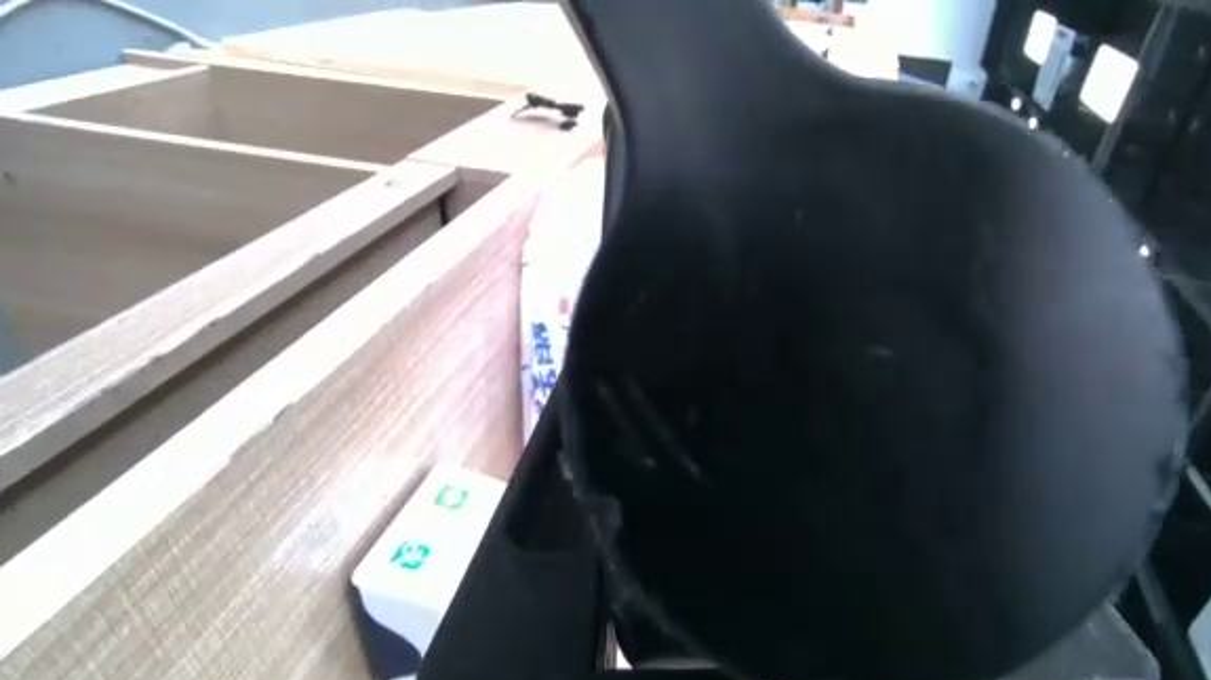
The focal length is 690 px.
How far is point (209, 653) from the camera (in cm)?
27.2
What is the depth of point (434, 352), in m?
0.416
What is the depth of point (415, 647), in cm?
34.9
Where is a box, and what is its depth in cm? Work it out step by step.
Pixel: (413, 567)
Edge pixels: (373, 673), (453, 467)
Apparent size = sqrt((453 - 373)**2 + (673 - 467)**2) = 221 px
True size ~ 11.9 cm
Depth = focal length * true size / apparent size = 690 * 11.9 / 221 = 37.2 cm
